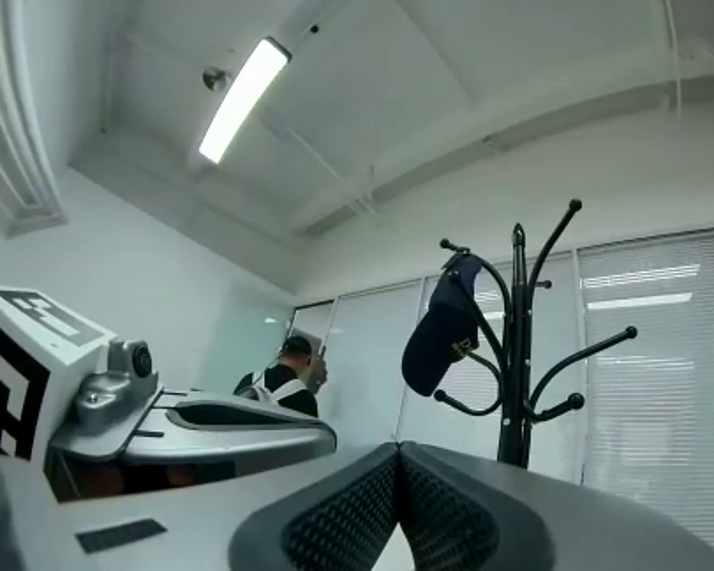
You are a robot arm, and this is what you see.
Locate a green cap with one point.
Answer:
can't see any green cap
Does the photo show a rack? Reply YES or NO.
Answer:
YES
